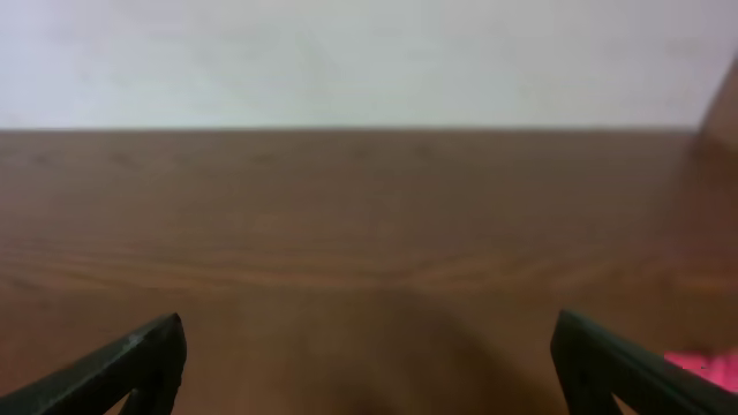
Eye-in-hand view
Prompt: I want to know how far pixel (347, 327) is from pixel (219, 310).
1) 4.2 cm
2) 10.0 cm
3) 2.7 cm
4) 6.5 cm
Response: 2

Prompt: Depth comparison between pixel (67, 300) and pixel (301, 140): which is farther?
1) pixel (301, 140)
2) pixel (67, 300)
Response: 1

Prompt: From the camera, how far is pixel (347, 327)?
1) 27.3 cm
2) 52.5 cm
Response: 1

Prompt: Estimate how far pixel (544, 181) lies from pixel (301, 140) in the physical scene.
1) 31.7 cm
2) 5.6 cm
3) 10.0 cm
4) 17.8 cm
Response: 1

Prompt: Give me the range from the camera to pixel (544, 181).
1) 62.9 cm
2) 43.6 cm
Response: 2

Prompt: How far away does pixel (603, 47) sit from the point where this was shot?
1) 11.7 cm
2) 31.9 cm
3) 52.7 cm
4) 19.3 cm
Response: 3

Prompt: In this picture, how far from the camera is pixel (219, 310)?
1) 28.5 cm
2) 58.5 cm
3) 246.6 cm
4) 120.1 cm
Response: 1

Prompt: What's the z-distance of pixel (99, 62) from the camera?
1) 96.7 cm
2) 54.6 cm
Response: 2

